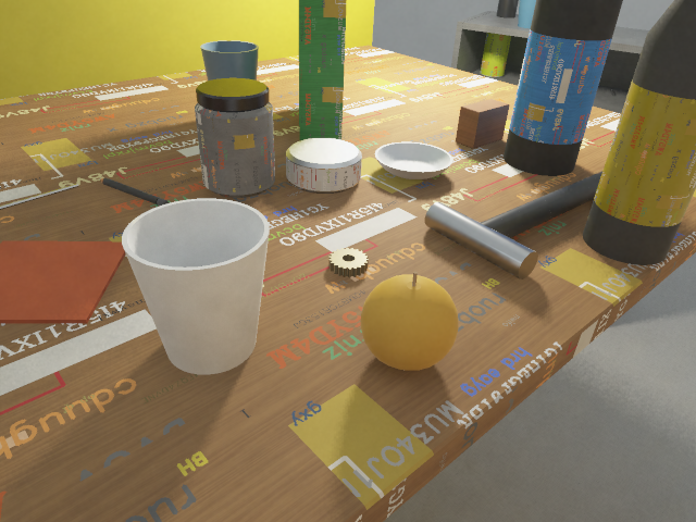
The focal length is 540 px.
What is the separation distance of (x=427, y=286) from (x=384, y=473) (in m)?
0.117

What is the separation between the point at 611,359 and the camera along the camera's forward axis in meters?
1.462

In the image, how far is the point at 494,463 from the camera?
1.168 metres

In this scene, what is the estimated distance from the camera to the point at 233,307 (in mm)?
325

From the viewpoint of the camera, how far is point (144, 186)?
0.585 m

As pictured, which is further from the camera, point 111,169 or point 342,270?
point 111,169

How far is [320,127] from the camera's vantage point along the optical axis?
0.710 metres

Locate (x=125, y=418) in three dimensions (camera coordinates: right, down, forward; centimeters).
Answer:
(-13.3, 9.4, 32.3)

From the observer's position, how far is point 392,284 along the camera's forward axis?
34.9 centimetres

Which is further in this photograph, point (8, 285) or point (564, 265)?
point (564, 265)

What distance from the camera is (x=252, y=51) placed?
704 millimetres

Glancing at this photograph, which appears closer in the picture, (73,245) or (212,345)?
(212,345)

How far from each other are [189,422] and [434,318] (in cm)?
16.1

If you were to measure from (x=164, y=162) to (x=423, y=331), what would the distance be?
1.436 feet

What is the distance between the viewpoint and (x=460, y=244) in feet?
1.634

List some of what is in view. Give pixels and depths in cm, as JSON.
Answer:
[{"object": "gear", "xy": [348, 262], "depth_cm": 45.9}, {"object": "pen", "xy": [134, 191], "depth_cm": 55.8}, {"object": "block", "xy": [482, 123], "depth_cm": 70.5}, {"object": "can", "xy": [323, 165], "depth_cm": 56.8}]

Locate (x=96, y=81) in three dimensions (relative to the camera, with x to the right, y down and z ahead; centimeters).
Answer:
(-41.6, -29.8, 89.1)

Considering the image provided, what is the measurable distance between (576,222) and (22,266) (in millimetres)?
519
